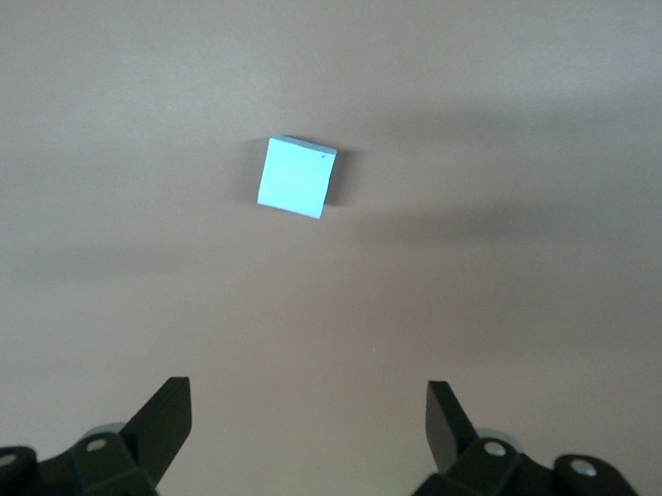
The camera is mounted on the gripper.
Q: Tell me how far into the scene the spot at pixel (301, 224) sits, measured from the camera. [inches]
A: approximately 17 in
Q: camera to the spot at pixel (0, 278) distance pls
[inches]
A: approximately 18 in
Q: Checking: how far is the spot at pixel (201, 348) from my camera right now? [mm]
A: approximately 482 mm
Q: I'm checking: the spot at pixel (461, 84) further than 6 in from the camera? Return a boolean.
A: true
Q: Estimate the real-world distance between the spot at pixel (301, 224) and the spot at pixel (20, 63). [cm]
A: approximately 31 cm
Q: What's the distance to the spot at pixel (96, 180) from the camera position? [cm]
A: approximately 42 cm
